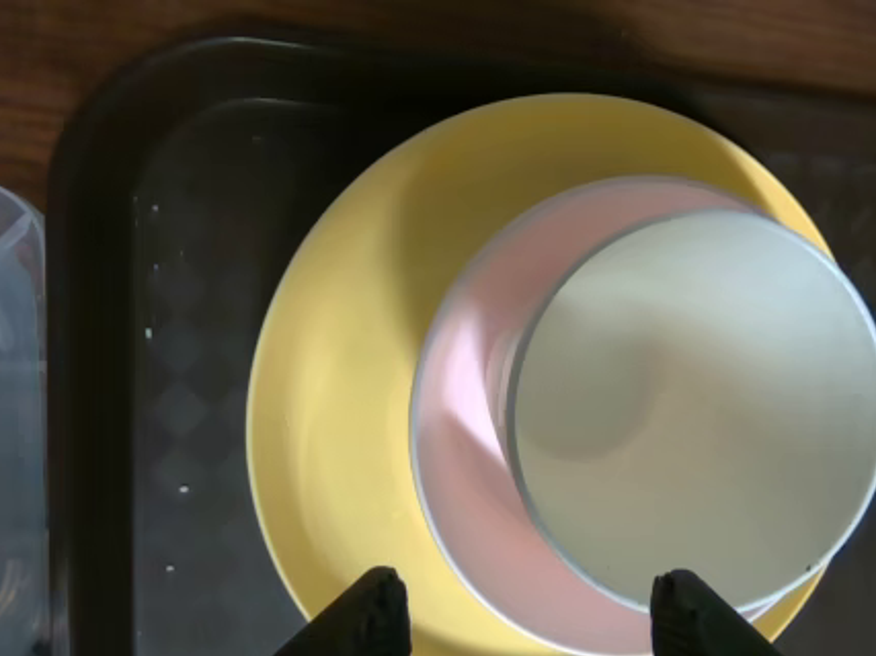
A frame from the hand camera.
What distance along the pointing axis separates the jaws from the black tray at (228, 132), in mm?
122 mm
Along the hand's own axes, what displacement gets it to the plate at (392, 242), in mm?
Left 37 mm, up 23 mm and forward 109 mm
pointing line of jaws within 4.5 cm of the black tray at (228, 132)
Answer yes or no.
No
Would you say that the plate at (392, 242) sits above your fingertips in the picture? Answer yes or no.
Yes
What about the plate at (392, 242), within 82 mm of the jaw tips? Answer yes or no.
No
